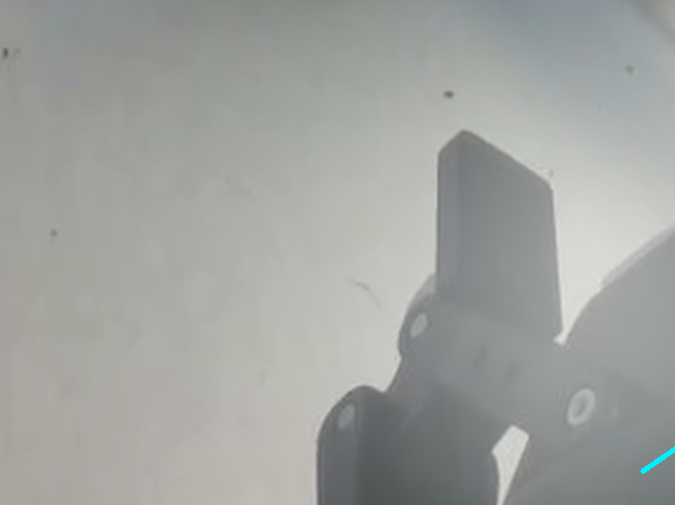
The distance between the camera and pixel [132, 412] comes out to 52.9 cm.
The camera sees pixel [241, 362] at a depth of 53.3 cm.
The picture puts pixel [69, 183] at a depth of 49.6 cm.
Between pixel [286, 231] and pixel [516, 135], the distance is 8.6 cm.
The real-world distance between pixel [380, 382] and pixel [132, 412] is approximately 8.6 cm.
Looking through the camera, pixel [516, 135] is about 52.9 cm away.
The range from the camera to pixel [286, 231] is 52.1 cm.
